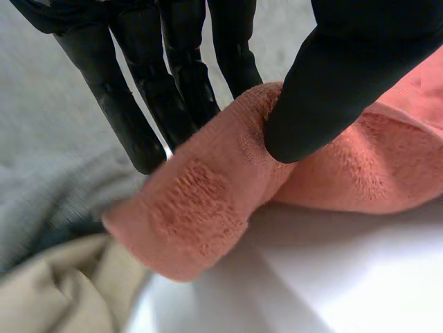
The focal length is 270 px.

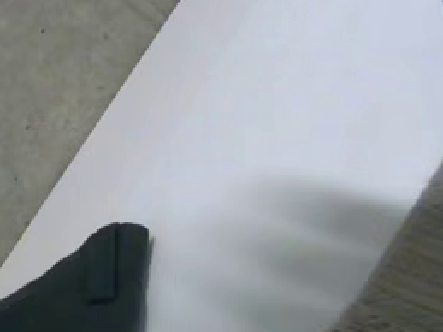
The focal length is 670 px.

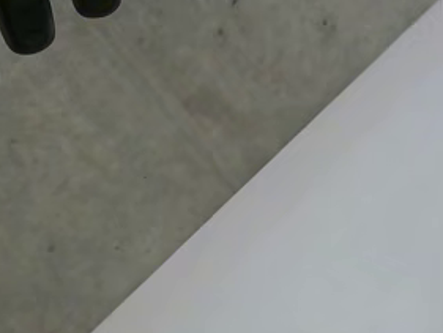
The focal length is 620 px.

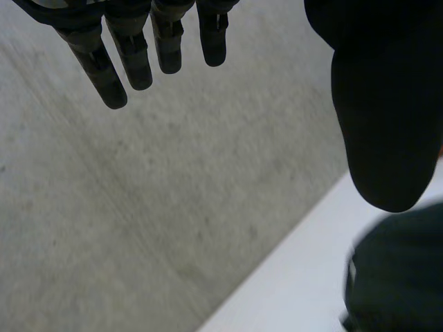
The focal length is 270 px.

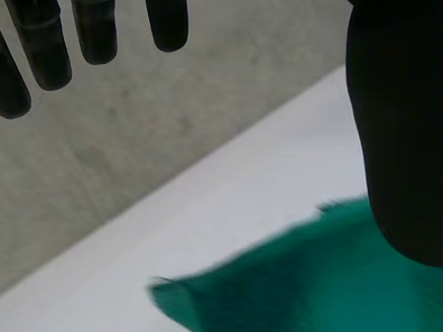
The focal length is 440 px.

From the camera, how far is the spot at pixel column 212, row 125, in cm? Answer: About 82.7 cm.
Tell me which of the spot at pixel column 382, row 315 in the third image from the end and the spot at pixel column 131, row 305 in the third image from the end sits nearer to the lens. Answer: Looks like the spot at pixel column 382, row 315 in the third image from the end.
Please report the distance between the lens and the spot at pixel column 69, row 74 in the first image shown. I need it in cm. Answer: Maybe 56.9 cm.
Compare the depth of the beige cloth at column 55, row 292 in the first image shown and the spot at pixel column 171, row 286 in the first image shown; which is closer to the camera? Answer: The closer one is the beige cloth at column 55, row 292 in the first image shown.
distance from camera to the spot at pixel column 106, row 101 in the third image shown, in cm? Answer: 69.4 cm from the camera.
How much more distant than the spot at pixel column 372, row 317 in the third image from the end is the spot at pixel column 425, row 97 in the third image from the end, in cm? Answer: Roughly 22.3 cm farther from the camera.
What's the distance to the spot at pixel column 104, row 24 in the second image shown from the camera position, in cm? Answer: Around 61.2 cm.
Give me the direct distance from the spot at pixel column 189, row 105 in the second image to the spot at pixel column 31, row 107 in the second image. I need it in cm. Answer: Somewhere around 19.6 cm.
